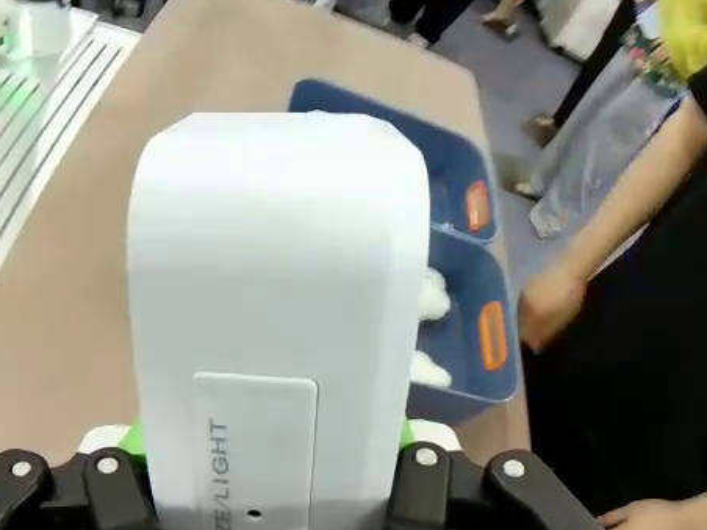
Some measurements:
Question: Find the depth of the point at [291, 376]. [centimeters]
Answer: Approximately 8.7 cm.

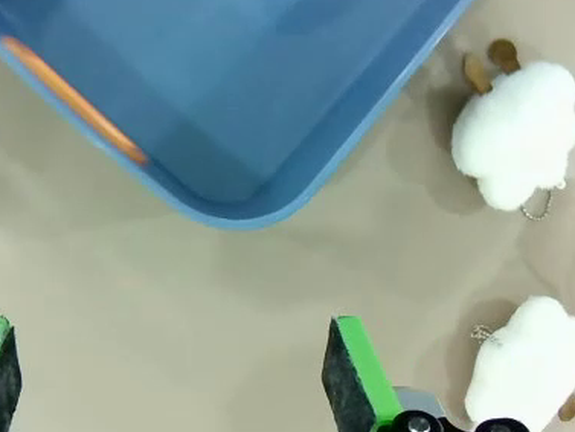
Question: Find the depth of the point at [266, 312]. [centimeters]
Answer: Approximately 30.2 cm.

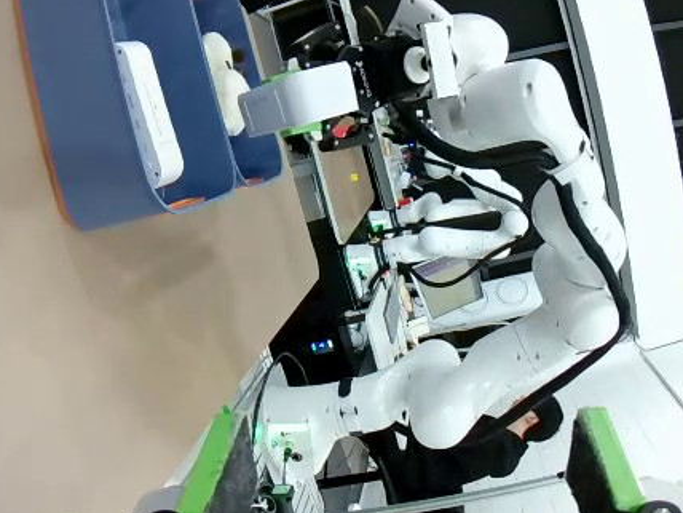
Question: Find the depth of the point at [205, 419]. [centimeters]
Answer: Approximately 59.9 cm.

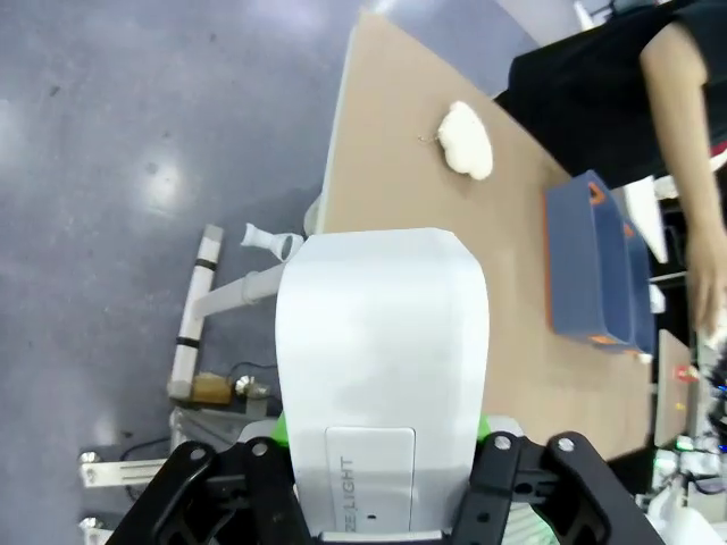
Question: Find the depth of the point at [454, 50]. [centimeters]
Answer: Approximately 205.9 cm.

